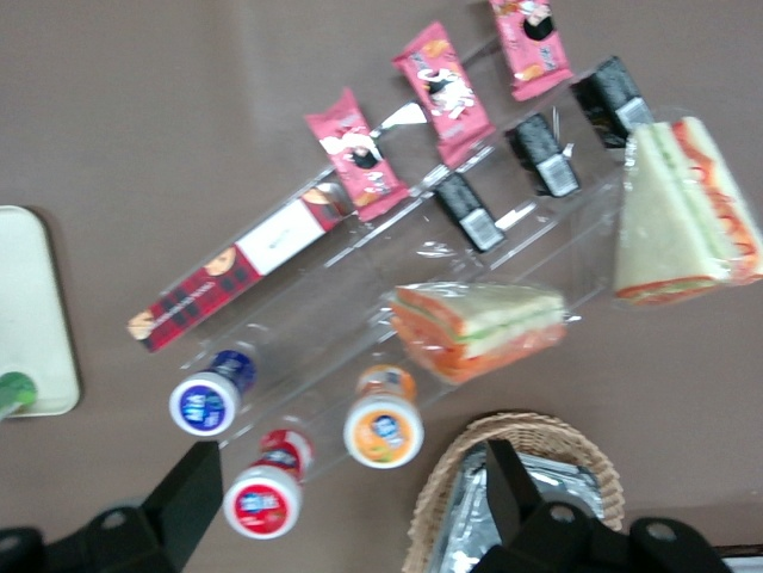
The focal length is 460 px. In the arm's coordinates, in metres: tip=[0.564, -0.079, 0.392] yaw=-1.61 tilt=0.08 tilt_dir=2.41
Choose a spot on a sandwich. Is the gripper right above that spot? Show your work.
Sandwich: pixel (459, 328)
Where the gripper would land: (391, 295)
Error right in the image ≈ 0.048 m
Error up in the image ≈ -0.001 m
Image right, in the arm's axes = (cos(yaw), sin(yaw)) = (cos(-1.61), sin(-1.61)) = (-0.039, -0.999)
Image up, in the arm's axes = (-sin(yaw), cos(yaw)) = (0.999, -0.039)
Move = error right * image right + error up * image up = 0.048 * (-0.039, -0.999) + (-0.001) * (0.999, -0.039) = (-0.003, -0.048) m
Target = tip + move = (0.564, -0.079) + (-0.003, -0.048) = (0.561, -0.127) m
Distance to move = sqrt((-0.003)^2 + (-0.048)^2) = 0.048 m
Lined up (within 0.02 m)? 0.048 >= 0.02, so no
